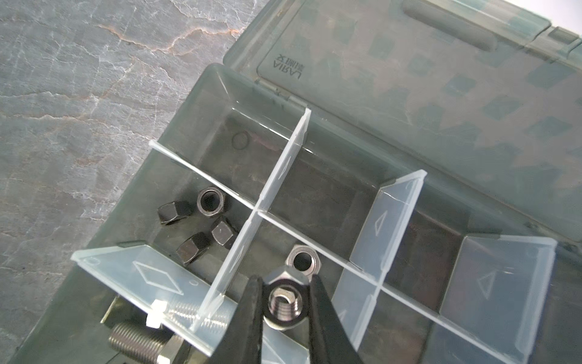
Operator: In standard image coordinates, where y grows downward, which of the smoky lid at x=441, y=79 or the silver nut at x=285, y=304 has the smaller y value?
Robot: the smoky lid
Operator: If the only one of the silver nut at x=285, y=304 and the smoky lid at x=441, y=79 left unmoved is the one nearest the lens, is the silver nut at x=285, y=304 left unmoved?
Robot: yes
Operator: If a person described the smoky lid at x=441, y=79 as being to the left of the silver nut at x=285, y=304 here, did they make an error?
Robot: yes
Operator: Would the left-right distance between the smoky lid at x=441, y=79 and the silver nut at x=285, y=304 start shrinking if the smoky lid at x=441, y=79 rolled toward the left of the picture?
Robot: yes
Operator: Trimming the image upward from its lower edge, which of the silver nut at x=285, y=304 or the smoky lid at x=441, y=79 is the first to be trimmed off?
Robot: the silver nut
